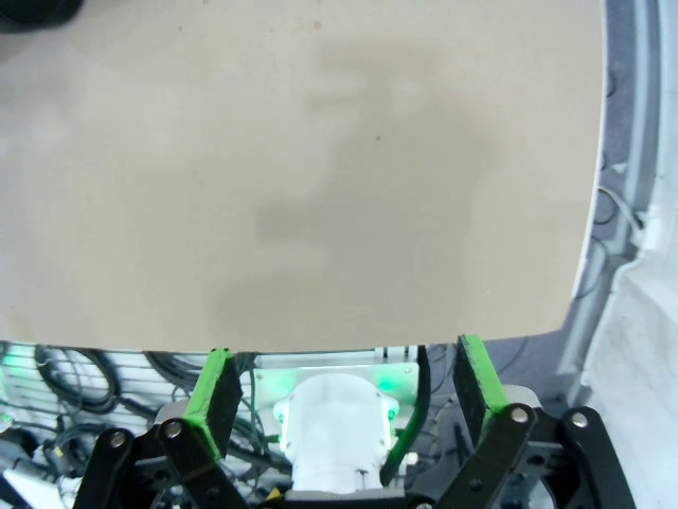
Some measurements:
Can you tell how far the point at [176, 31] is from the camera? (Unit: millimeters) about 219 mm
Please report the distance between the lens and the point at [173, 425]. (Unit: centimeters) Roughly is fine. about 9 cm
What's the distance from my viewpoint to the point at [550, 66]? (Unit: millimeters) about 229 mm
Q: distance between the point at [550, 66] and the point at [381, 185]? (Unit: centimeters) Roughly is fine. about 16 cm
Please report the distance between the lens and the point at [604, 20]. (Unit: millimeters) about 206 mm
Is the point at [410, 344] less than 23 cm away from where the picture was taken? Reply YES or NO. NO
